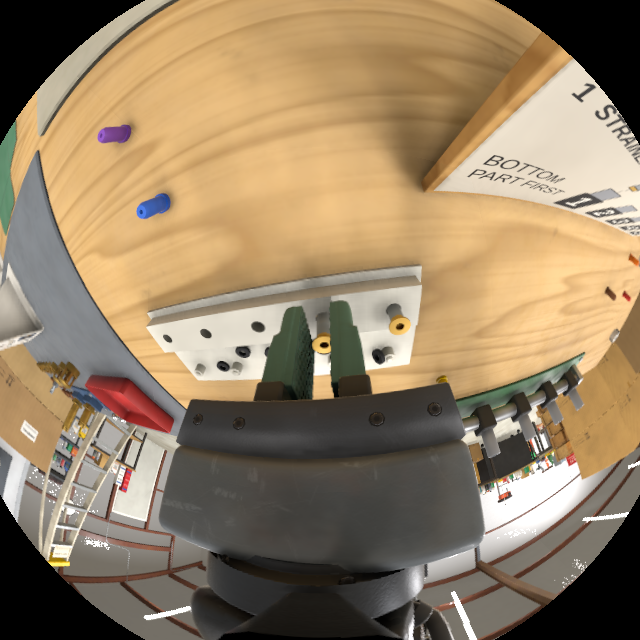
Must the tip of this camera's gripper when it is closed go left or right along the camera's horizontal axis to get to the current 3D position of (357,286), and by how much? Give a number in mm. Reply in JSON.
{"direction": "right", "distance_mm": 24}

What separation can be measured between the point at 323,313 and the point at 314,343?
0.087ft

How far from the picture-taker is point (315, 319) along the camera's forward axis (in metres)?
0.155

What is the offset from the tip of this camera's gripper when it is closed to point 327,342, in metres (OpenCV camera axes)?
(0.004, 0.009, 0.001)

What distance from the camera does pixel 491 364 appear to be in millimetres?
222

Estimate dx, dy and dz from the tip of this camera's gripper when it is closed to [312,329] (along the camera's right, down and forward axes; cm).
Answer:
(-0.7, 0.2, 3.0)

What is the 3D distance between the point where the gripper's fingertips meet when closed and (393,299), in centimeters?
5.4

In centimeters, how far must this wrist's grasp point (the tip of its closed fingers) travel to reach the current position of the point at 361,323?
3.9

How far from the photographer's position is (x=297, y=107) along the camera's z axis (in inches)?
3.20

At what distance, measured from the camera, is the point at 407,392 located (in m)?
0.062

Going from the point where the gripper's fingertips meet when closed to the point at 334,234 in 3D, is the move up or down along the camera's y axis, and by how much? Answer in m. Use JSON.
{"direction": "up", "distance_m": 0.060}

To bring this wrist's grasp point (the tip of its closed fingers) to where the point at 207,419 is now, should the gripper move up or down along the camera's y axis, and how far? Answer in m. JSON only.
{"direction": "down", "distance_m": 0.030}

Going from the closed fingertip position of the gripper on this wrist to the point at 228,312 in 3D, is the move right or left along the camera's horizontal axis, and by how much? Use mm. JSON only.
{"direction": "left", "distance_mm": 69}

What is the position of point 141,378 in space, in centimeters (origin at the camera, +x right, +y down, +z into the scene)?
(-28.9, 9.5, 26.5)

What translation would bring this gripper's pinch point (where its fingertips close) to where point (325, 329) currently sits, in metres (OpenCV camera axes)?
(0.002, 0.001, 0.007)

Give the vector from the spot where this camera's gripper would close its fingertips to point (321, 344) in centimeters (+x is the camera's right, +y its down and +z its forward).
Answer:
(0.0, 1.0, 0.7)

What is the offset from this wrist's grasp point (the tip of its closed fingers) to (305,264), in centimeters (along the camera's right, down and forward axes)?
(-1.1, -4.3, 1.6)

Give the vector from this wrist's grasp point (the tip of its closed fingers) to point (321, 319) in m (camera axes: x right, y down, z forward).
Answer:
(0.000, -0.005, 0.015)
